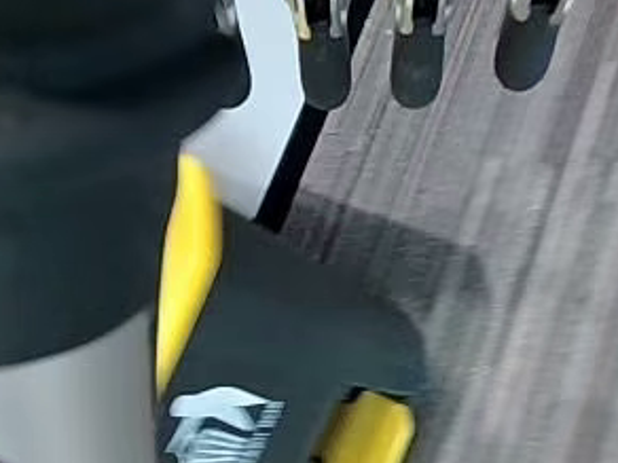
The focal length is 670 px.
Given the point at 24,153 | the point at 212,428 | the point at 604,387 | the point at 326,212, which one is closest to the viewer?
the point at 24,153

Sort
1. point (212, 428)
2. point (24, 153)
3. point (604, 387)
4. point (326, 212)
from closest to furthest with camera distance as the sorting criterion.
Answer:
point (24, 153) → point (212, 428) → point (604, 387) → point (326, 212)

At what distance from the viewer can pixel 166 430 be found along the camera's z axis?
0.431m

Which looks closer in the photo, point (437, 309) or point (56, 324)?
point (56, 324)

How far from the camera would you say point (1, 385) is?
0.060 m

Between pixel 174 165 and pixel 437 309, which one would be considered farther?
pixel 437 309

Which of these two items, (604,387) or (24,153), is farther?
(604,387)

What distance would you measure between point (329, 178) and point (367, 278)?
16.1 centimetres

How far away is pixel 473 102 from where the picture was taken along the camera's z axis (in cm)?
80.7

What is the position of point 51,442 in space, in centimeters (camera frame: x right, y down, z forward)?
(-2.6, 2.2, 6.8)

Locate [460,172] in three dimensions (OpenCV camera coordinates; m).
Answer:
(0.178, -0.070, 0.781)

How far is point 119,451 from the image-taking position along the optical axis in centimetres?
8.0

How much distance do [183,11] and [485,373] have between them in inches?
26.62

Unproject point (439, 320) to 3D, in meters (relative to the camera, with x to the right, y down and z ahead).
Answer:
(0.143, 0.096, 0.730)

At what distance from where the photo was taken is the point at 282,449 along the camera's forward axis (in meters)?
0.557

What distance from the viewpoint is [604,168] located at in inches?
27.16

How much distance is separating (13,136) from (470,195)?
0.746m

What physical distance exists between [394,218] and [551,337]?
23.3 centimetres

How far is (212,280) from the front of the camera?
0.413 meters

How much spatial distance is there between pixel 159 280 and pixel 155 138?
0.023m

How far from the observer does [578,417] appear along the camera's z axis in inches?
24.37

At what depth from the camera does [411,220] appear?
793mm

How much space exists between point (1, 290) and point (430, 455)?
2.235 ft
